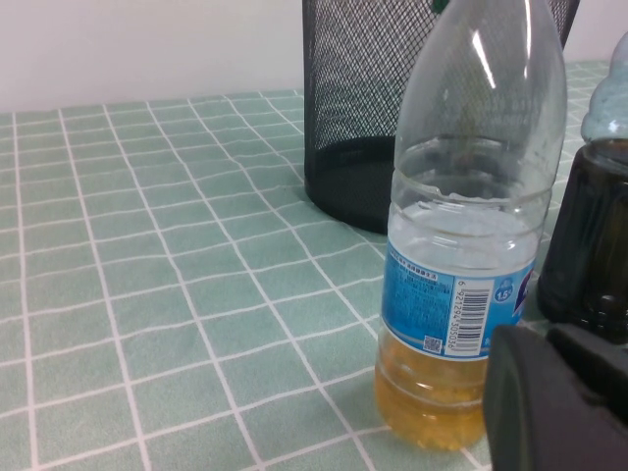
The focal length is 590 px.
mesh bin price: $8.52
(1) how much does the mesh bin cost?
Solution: $8.52
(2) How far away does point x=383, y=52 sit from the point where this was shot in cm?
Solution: ~46.0 centimeters
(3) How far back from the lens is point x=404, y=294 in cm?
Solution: ~24.7 centimeters
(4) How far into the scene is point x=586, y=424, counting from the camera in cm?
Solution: ~7.4 centimeters
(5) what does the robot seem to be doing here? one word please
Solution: grasping
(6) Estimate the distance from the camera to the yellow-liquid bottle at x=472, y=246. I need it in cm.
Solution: ~22.7 centimeters
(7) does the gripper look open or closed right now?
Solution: it's hard to tell, since only a blurry dark part of it shows at the edge.
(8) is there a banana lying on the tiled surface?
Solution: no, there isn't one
